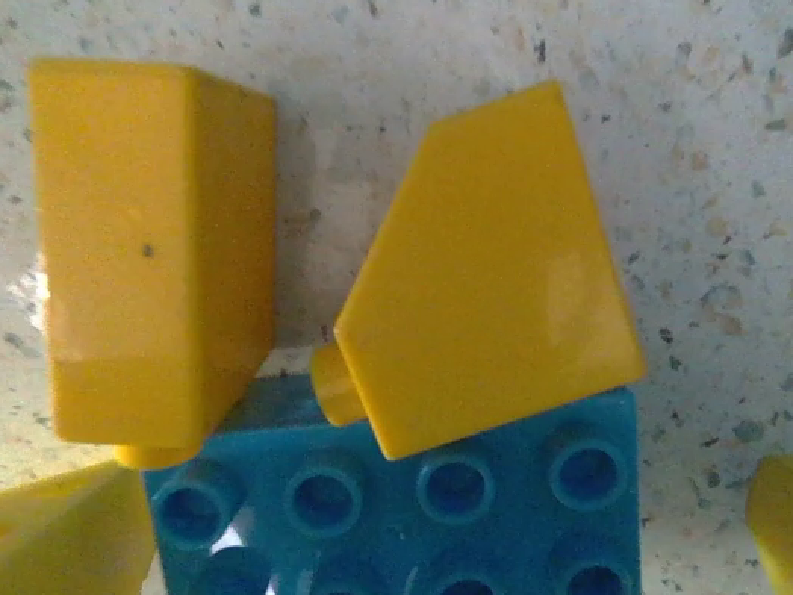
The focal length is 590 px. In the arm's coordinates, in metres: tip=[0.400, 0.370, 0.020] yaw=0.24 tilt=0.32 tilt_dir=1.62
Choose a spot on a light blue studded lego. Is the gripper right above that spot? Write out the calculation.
Light blue studded lego: pixel (459, 517)
Where the gripper would land: (452, 486)
Gap right in the image ≈ 0.000 m
Gap up in the image ≈ 0.007 m, ignoring height (the point only appears below the landing spot because of the viewpoint)
Image right, in the arm's axes = (cos(yaw), sin(yaw)) = (cos(0.24), sin(0.24)) = (0.971, 0.238)
Image up, in the arm's axes = (-sin(yaw), cos(yaw)) = (-0.238, 0.971)
Move = gap right * image right + gap up * image up = 0.000 * (0.971, 0.238) + 0.007 * (-0.238, 0.971) = (-0.002, 0.007) m
New position = tip + move = (0.400, 0.370) + (-0.002, 0.007) = (0.398, 0.377) m
Length of the move = sqrt((-0.002)^2 + 0.007^2) = 0.007 m
Lined up (within 0.02 m)? 0.007 < 0.02, so yes
